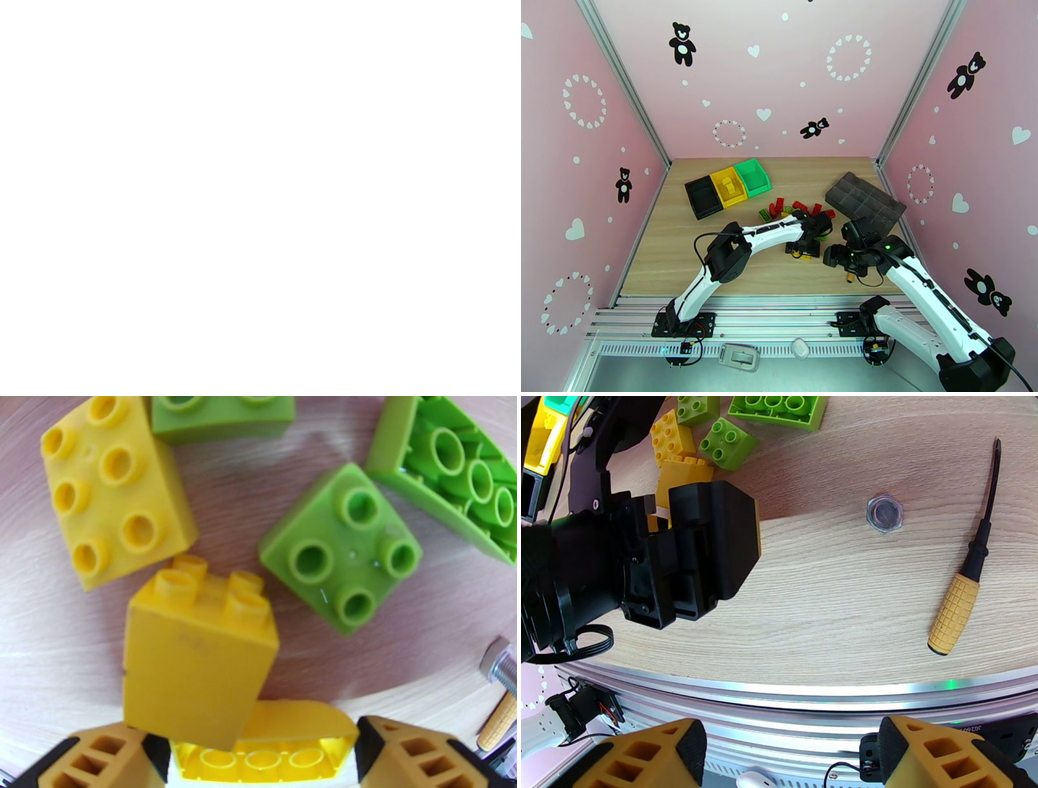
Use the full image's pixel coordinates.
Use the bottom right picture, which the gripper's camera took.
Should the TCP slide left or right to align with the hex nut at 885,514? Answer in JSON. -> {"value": "right"}
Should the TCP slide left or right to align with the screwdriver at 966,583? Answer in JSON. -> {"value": "right"}
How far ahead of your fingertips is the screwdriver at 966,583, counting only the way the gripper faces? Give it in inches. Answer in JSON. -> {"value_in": 2.8}
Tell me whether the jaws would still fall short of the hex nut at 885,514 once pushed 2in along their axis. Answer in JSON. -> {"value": true}
